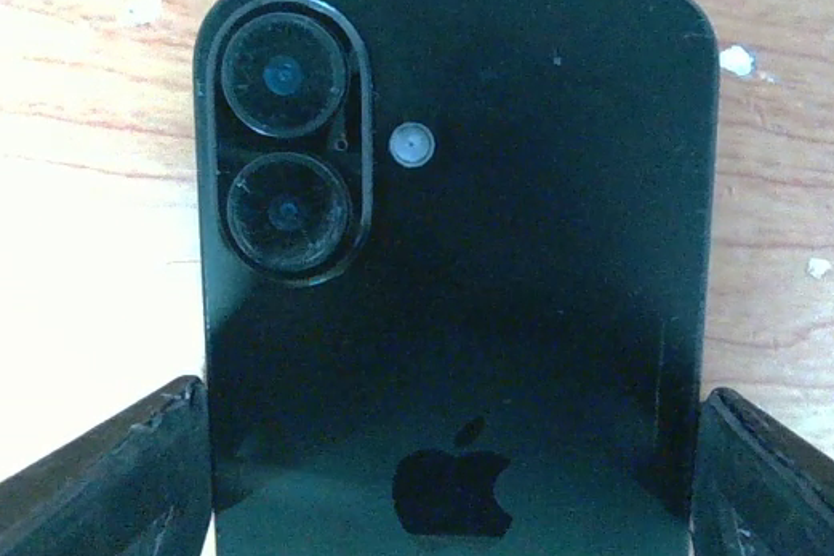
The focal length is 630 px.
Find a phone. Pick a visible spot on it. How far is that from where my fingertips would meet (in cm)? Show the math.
Where the fingertips would meet: pixel (457, 411), depth ≈ 9.6 cm
Phone: pixel (457, 172), depth ≈ 8.5 cm
Forward = object depth - fingertip depth = 8.5 - 9.6 = -1.1 cm
Right of the fingertips ≈ 0.0 cm
Down from the fingertips ≈ -3.6 cm
Straight-line distance = √(forward² + right² + down²) = √((-1.1)² + 0.0² + (-3.6)²) = 3.8 cm
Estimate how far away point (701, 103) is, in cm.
8.5
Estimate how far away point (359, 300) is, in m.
0.087
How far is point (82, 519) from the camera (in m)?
0.063
